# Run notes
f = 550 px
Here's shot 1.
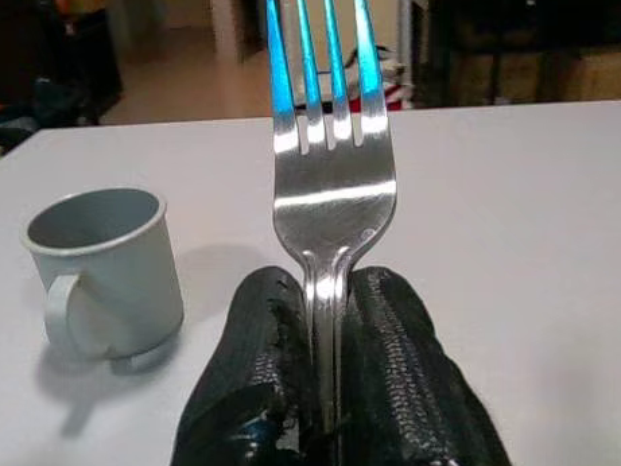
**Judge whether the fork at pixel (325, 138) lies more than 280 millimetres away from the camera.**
No

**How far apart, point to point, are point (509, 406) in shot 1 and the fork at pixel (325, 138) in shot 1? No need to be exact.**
217 millimetres

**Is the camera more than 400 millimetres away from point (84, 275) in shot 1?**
No

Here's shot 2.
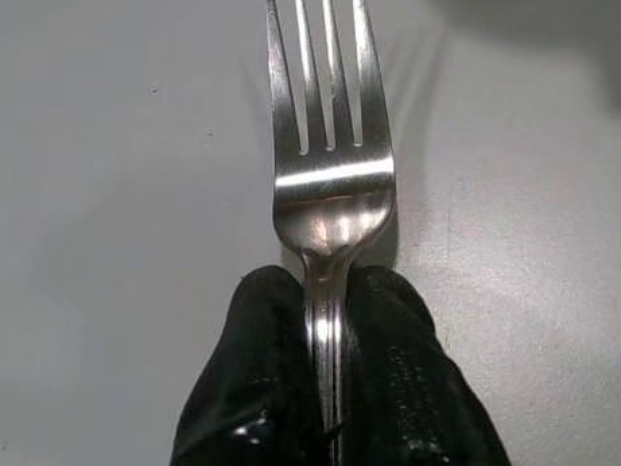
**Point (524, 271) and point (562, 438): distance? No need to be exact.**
32 millimetres

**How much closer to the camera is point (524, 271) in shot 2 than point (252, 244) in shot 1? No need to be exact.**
315 millimetres

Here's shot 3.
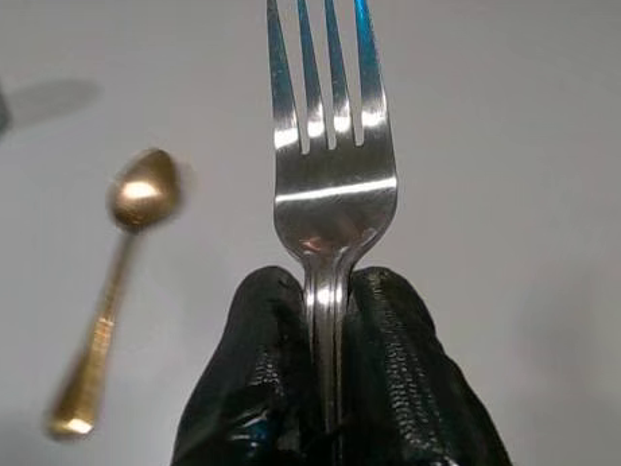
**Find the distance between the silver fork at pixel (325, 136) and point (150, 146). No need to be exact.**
277 millimetres

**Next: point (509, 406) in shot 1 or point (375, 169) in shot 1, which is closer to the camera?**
Point (375, 169) in shot 1

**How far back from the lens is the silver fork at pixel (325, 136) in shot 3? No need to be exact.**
121 millimetres

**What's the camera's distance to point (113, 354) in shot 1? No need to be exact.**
305 millimetres

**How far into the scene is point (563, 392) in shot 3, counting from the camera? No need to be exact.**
212 millimetres

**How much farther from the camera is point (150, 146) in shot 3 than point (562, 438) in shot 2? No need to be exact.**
277 millimetres

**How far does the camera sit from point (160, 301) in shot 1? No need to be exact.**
320 millimetres

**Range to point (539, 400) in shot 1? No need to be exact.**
283 millimetres

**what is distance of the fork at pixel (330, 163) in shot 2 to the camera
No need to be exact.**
113 millimetres

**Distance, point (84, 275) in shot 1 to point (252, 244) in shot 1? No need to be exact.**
165 millimetres

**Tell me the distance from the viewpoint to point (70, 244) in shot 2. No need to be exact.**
136 millimetres

